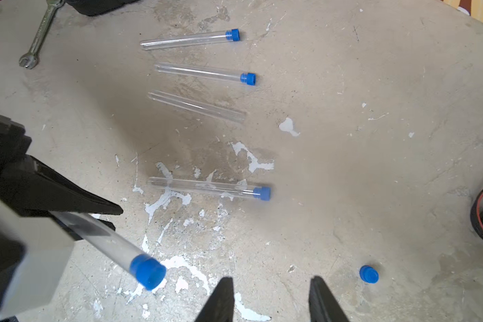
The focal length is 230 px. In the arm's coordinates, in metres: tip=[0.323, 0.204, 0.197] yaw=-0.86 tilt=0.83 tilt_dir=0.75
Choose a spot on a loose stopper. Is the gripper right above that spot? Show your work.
Loose stopper: at (369, 274)
Spot straight below the gripper: (276, 268)
Gap right in the picture ≈ 0.100 m
Gap up in the picture ≈ -0.004 m
Picture right, in the arm's axes = (cos(yaw), sin(yaw)) = (cos(-0.86), sin(-0.86)) = (0.652, -0.758)
Picture up, in the arm's axes = (-sin(yaw), cos(yaw)) = (0.758, 0.652)
Move = gap right × picture right + gap up × picture up = 0.100 × (0.652, -0.758) + (-0.004) × (0.758, 0.652) = (0.062, -0.078) m
Goal = tip + move = (0.323, 0.204) + (0.062, -0.078) = (0.385, 0.126) m
Distance to move = √(0.062² + (-0.078)²) = 0.100 m
Lined up (within 0.02 m)? 0.100 ≥ 0.02, so no
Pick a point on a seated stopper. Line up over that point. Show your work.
Seated stopper: at (147, 272)
Spot straight below the gripper: (276, 268)
Gap right in the picture ≈ -0.082 m
Gap up in the picture ≈ 0.003 m
Picture right, in the arm's axes = (cos(yaw), sin(yaw)) = (cos(-0.86), sin(-0.86)) = (0.652, -0.758)
Picture up, in the arm's axes = (-sin(yaw), cos(yaw)) = (0.758, 0.652)
Move = gap right × picture right + gap up × picture up = -0.082 × (0.652, -0.758) + 0.003 × (0.758, 0.652) = (-0.051, 0.064) m
Goal = tip + move = (0.323, 0.204) + (-0.051, 0.064) = (0.272, 0.268) m
Distance to move = √((-0.051)² + 0.064²) = 0.082 m
Lined up before the move (within 0.02 m)? 0.082 ≥ 0.02, so no
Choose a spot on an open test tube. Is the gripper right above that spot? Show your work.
Open test tube: at (196, 106)
Spot straight below the gripper: (276, 268)
Gap right in the picture ≈ -0.116 m
Gap up in the picture ≈ 0.201 m
Picture right, in the arm's axes = (cos(yaw), sin(yaw)) = (cos(-0.86), sin(-0.86)) = (0.652, -0.758)
Picture up, in the arm's axes = (-sin(yaw), cos(yaw)) = (0.758, 0.652)
Move = gap right × picture right + gap up × picture up = -0.116 × (0.652, -0.758) + 0.201 × (0.758, 0.652) = (0.077, 0.219) m
Goal = tip + move = (0.323, 0.204) + (0.077, 0.219) = (0.400, 0.423) m
Distance to move = √(0.077² + 0.219²) = 0.232 m
Lined up (within 0.02 m)? 0.232 ≥ 0.02, so no
